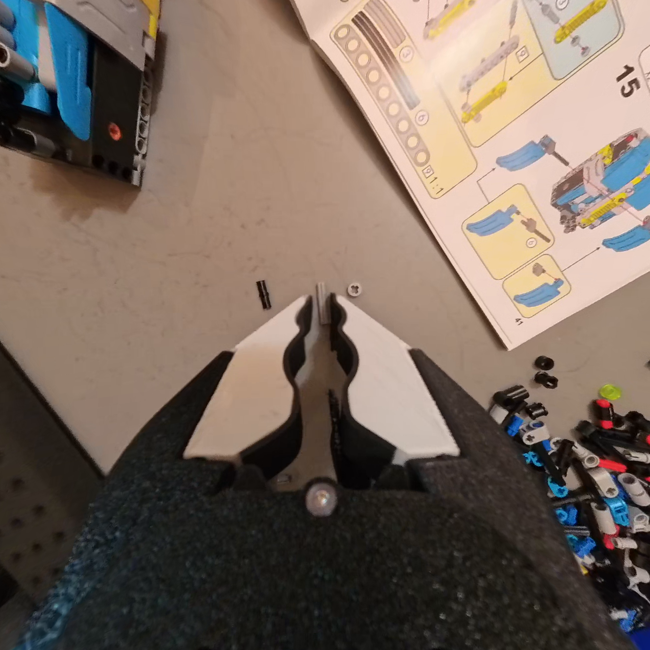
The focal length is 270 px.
distance from the small grey pin seen at (322, 305) to the table seen at (211, 228) ... 7.6 cm
pixel (108, 426)-the table seen at (211, 228) closer to camera ... The table seen at (211, 228)
the small grey pin seen at (322, 305) depth from viewpoint ... 15.5 cm
pixel (275, 384) z-depth ... 8.1 cm
camera range to pixel (278, 397) ... 7.7 cm
